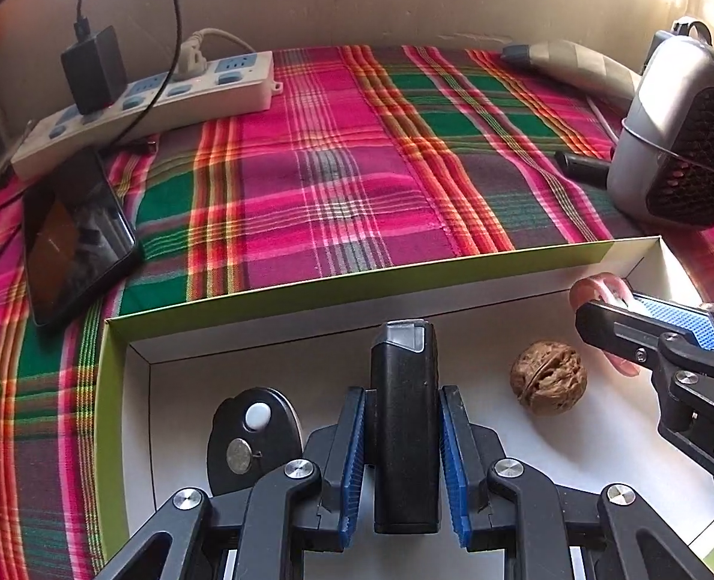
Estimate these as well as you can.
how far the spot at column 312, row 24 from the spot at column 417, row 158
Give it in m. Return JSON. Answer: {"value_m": 0.261}
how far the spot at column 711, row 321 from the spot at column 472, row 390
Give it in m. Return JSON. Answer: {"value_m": 0.102}
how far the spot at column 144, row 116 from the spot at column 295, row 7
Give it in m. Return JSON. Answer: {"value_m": 0.214}
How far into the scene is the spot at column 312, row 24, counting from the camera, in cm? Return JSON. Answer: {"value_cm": 33.1}
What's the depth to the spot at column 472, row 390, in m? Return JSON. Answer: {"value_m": 0.130}
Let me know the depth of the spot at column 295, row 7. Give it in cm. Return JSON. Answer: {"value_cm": 31.2}
